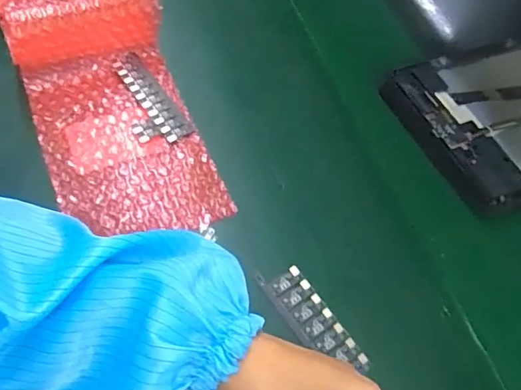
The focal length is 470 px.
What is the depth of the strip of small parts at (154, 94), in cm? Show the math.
Opposite edges: (115, 66), (178, 140)
True span ≈ 8.3 cm
Apparent span = √((178 − 115)² + (140 − 66)²) = 97 px
Distance = focal length × true span / apparent span = 470 × 8.3 / 97 = 40.2 cm
